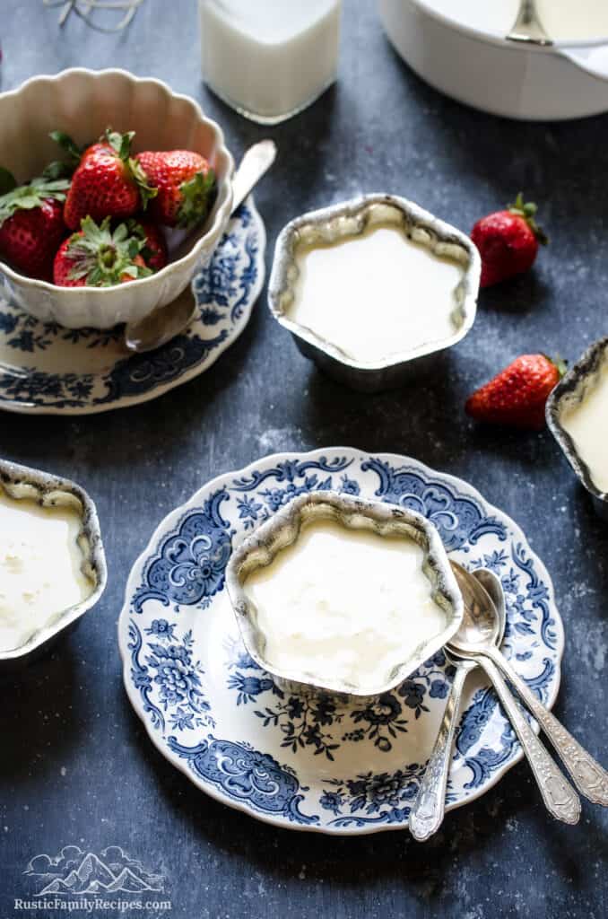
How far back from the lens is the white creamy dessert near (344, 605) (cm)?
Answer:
71.5
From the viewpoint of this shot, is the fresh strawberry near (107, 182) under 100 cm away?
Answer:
Yes.
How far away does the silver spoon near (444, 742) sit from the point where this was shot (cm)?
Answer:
70.2
